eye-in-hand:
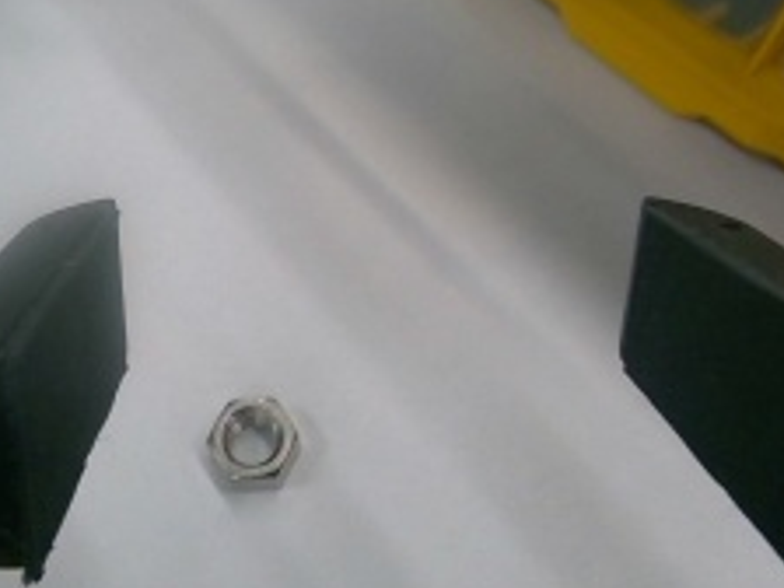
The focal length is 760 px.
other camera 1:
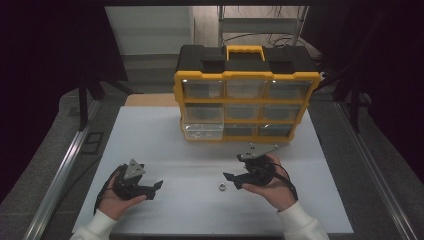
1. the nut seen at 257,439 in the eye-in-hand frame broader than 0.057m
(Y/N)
N
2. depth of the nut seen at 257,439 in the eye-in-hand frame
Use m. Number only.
0.202
